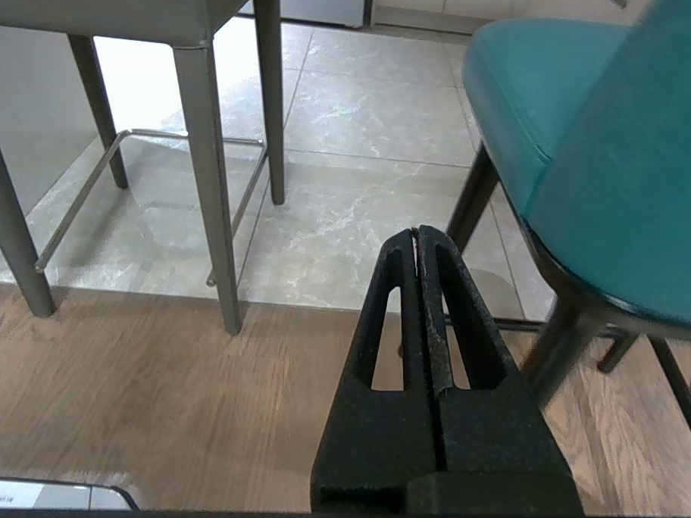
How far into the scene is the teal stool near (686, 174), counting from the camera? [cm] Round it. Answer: 23 centimeters.
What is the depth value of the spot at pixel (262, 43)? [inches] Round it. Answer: 38 inches.
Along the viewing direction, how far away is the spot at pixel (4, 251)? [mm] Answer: 835 millimeters.
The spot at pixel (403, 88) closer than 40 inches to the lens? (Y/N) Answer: N.
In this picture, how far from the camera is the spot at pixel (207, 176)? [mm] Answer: 718 millimeters.
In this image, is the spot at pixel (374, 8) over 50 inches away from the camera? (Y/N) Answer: Y.
